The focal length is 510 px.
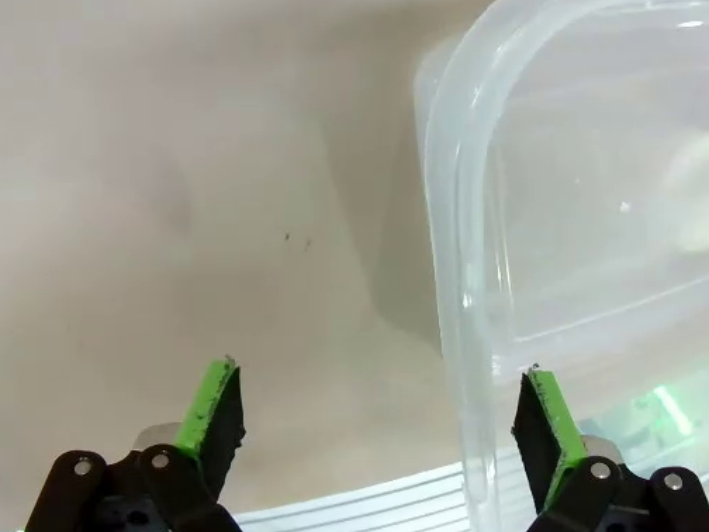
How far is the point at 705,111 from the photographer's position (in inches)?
7.49

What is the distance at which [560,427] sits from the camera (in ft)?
0.361

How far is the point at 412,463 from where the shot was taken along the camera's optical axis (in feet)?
0.864

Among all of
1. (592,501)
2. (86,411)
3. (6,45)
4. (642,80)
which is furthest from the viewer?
(86,411)

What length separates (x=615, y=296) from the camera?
0.752ft

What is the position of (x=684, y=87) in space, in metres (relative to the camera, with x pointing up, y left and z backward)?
(0.078, -0.147, -0.184)

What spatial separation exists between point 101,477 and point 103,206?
0.114 m

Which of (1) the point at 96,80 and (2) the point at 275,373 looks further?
(2) the point at 275,373

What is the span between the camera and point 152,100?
6.30 inches

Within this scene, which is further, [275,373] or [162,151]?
[275,373]

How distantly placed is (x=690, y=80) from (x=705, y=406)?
1.094 ft

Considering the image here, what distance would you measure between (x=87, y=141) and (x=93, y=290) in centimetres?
6.2

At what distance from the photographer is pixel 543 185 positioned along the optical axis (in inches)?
7.72

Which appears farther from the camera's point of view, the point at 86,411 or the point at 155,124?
the point at 86,411

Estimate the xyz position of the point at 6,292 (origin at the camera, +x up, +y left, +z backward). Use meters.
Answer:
(-0.012, 0.149, -0.182)

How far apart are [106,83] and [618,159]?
0.669ft

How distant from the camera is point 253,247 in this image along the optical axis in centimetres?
19.1

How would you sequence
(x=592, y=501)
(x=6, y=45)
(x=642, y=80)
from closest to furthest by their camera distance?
(x=592, y=501) < (x=6, y=45) < (x=642, y=80)

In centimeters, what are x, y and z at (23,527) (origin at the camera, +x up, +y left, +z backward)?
(-17.4, 21.7, -25.4)

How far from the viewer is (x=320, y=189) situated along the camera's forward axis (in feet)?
0.606

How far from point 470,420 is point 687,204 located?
155 mm

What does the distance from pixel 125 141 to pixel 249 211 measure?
53 millimetres

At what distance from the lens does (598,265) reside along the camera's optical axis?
8.62 inches
